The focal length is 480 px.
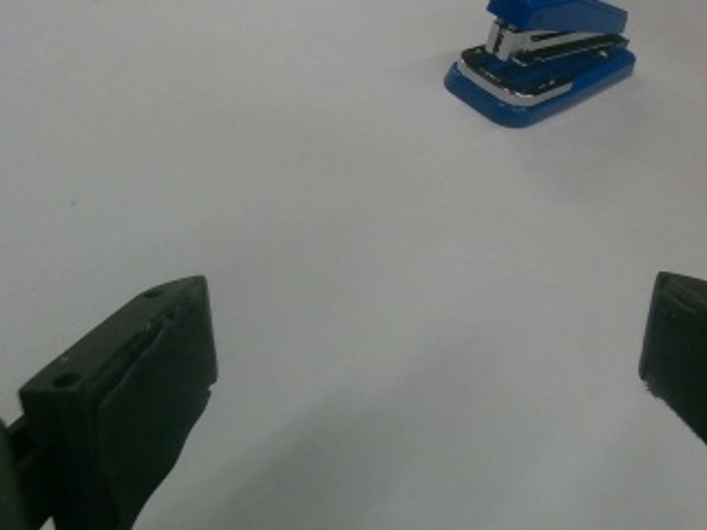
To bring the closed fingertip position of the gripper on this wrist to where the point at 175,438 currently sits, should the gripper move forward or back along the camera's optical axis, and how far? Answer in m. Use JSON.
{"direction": "back", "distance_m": 0.034}

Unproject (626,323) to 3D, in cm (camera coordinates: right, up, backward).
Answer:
(10.1, -2.2, -17.1)

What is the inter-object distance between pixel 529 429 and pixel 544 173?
5.18 inches

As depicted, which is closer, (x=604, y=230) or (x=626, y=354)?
(x=626, y=354)

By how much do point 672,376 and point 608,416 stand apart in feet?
0.245

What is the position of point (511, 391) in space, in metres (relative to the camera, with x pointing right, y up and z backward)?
(0.050, -0.040, -0.149)

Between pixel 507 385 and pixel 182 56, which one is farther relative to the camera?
pixel 182 56

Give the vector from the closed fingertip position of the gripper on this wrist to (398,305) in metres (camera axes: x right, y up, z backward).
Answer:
(0.000, -0.007, -0.055)

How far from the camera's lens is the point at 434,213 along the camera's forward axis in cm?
20.0

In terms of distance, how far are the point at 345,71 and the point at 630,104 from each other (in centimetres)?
17.2

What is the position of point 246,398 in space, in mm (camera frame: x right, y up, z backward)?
(-31, -39, -141)

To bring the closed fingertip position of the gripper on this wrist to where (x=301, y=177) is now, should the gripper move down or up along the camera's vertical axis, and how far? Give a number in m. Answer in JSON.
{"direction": "up", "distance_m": 0.045}

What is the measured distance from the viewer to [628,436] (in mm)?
142

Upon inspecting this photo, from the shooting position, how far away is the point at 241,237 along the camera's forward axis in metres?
0.182

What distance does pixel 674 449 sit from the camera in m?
0.141

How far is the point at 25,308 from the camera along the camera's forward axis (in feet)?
0.507

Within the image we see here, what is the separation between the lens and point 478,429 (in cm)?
14.0

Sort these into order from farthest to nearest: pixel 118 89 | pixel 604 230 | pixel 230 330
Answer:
pixel 118 89
pixel 604 230
pixel 230 330

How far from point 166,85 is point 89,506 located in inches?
8.83

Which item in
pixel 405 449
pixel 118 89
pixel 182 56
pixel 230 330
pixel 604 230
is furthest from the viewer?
pixel 182 56

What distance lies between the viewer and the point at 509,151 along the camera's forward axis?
23.5cm

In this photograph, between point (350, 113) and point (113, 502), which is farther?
point (350, 113)

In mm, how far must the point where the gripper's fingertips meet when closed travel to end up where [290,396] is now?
55

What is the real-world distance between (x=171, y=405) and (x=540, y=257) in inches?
6.07

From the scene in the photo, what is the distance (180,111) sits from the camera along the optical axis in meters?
0.231

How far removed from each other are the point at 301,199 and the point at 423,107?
99mm

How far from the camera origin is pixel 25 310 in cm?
15.4
